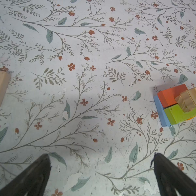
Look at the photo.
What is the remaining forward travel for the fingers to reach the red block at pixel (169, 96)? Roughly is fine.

13 cm

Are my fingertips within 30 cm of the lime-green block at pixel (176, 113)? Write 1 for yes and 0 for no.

1

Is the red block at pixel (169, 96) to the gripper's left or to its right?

right

